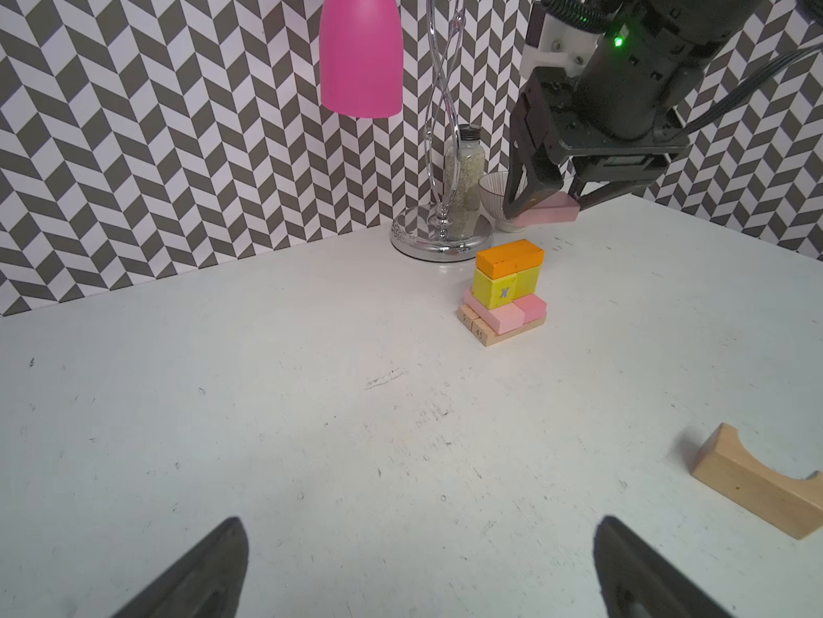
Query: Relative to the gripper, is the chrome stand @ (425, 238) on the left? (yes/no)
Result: No
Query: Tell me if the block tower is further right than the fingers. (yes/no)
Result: Yes
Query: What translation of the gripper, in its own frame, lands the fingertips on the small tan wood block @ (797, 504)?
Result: 0.225 metres to the right, 0.085 metres down, 0.077 metres forward
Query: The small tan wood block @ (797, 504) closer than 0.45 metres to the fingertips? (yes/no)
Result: Yes
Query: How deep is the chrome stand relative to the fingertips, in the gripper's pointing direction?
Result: 0.426 metres
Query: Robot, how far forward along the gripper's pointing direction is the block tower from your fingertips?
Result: 0.253 metres
